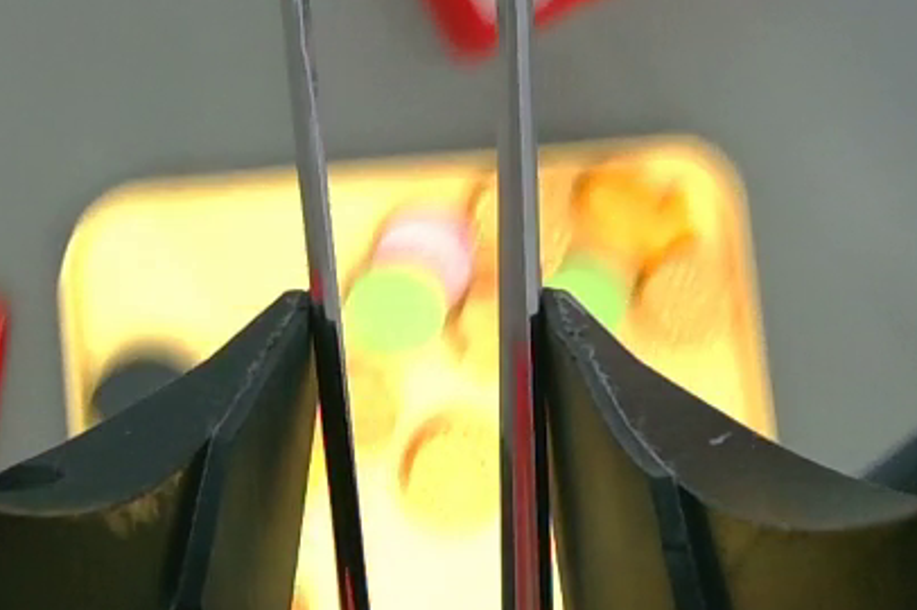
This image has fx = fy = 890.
### Suppose the tray at x=170, y=263 and a cup placed at the exact middle of the image trade positions. Which way does the tray at x=170, y=263 travel, left or right?
Right.

### Swinging the camera right or left would put the tray at x=170, y=263 closer to the centre of view. Which is it?
Left.

